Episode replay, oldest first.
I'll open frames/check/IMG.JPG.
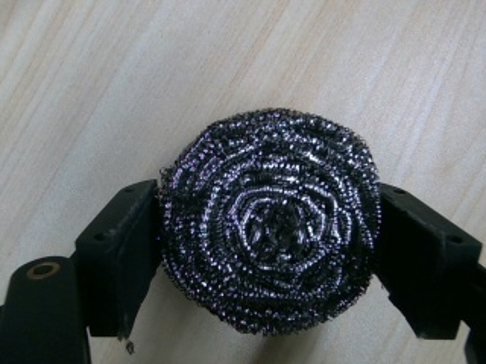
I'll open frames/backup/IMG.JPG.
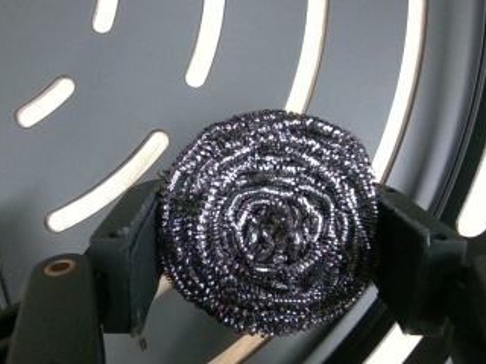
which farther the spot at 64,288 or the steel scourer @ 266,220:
The steel scourer @ 266,220.
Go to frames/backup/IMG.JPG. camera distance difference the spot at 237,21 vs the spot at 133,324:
58 millimetres.
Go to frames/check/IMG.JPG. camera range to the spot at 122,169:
112 millimetres.
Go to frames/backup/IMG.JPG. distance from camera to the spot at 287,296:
83 millimetres.
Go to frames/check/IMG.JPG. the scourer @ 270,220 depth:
80 millimetres.
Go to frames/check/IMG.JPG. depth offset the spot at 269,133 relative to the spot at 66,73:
-32 millimetres.
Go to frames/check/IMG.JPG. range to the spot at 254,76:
117 millimetres.
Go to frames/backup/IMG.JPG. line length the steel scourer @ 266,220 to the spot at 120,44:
92 millimetres.
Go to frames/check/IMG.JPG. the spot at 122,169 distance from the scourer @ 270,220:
60 millimetres.
